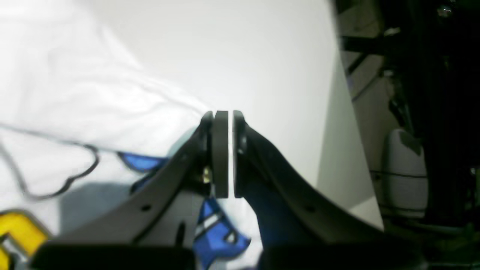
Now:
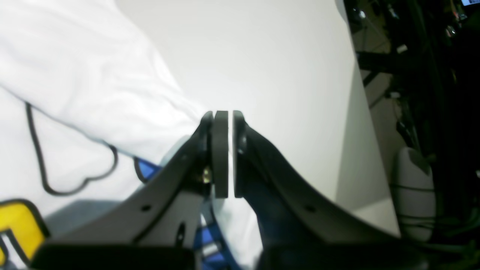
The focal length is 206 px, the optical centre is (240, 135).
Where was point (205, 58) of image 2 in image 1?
[151, 62]
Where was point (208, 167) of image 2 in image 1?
on the gripper
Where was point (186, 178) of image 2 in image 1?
on the gripper
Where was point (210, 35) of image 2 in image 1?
[159, 31]
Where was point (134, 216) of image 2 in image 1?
on the gripper
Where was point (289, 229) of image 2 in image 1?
on the gripper
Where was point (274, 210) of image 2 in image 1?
on the gripper
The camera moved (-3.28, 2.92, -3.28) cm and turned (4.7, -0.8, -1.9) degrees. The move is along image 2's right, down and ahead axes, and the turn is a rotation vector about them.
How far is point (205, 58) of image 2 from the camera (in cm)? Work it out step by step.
Same point in image 1: (151, 62)
Lens distortion: small
With the camera's turn undone = (151, 62) rotated by (-4.7, 0.8, 1.9) degrees = (159, 78)
Shift in x = 159 - 205 = -46 px
Pixels from centre = 159 - 240 = -81 px
Depth = (focal length * move right - pixels from centre * move ahead) / shift = (206 * (-3.28) - (-81) * (-3.28)) / (-46) = (-675.68 - 265.68) / (-46) = -941.36 / (-46) = 20.5 cm
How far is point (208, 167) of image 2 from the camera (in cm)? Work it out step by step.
Same point in image 1: it moves with the camera, so can't triangulate
Estimated depth ~ 9.8 cm
